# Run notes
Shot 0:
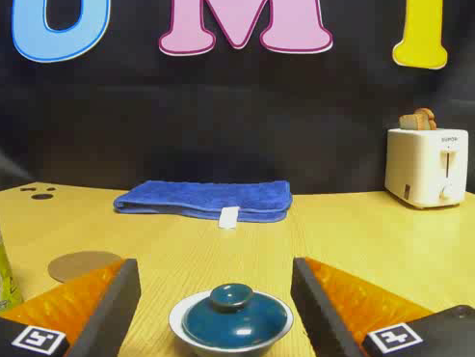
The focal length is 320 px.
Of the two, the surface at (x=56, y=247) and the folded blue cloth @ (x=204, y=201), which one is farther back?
the folded blue cloth @ (x=204, y=201)

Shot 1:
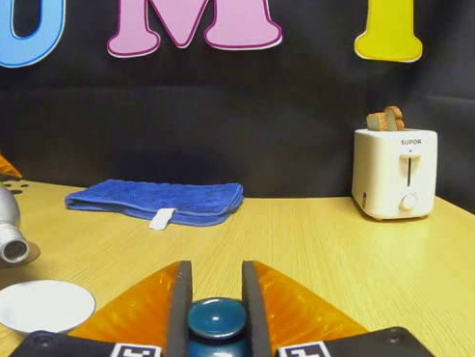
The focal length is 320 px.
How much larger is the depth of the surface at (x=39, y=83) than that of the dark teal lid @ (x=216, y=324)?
531 mm

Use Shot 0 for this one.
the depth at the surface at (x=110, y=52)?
608 mm

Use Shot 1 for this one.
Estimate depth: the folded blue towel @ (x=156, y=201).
609 mm

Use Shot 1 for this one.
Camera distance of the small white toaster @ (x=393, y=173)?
481 mm

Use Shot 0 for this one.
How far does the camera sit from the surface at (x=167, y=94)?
657 mm

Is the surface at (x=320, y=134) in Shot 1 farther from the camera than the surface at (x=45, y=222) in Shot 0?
yes

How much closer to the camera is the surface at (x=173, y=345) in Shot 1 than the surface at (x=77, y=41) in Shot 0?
507 mm

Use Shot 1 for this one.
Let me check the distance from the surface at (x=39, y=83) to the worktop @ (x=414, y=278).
886 mm

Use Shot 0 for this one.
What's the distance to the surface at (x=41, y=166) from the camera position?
755 mm

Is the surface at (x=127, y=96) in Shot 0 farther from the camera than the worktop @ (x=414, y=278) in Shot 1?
yes

